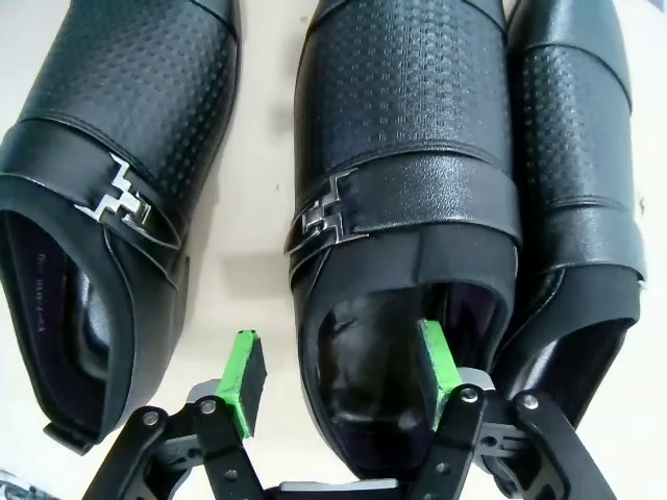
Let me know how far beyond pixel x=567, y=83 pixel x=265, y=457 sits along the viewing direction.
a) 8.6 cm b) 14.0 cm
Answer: b
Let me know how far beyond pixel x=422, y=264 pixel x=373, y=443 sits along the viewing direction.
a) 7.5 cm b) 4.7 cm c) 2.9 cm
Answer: b
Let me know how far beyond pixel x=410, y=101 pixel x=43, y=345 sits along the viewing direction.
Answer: 2.4 cm
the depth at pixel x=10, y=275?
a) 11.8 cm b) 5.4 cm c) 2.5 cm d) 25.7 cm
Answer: a
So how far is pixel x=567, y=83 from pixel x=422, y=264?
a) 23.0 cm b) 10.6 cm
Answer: b
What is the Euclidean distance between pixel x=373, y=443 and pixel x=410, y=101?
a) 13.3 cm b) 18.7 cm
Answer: a
